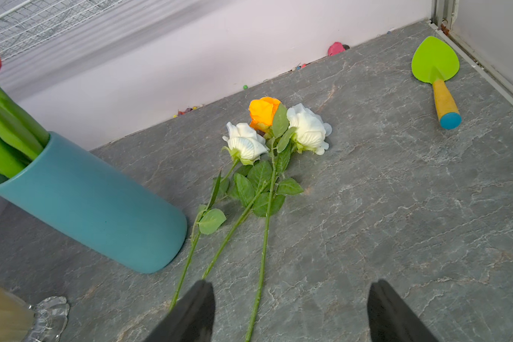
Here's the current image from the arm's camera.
<question>With x growing to the right, is centre_x minus the teal vase's x greater than zero?</question>
<answer>yes</answer>
<question>Would the teal vase have to move rightward in the picture to reach its centre?</question>
<answer>yes</answer>
